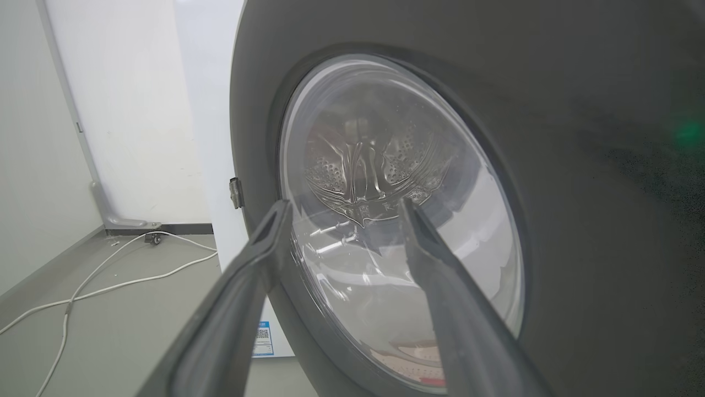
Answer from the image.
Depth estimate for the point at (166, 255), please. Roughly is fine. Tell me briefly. In camera coordinates, the point at (166, 255) has a depth of 102 centimeters.
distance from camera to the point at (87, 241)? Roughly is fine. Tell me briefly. The camera is separated from the point at (87, 241) by 100 centimeters.
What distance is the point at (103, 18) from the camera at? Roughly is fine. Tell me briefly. The point at (103, 18) lies at roughly 82 centimeters from the camera.
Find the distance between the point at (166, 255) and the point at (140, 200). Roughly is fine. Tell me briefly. distance from the point at (166, 255) to the point at (140, 200) is roughly 26 centimeters
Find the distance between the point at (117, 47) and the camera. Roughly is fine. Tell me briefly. Relative to the camera, the point at (117, 47) sits at a depth of 85 centimeters.
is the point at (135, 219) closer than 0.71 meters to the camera No
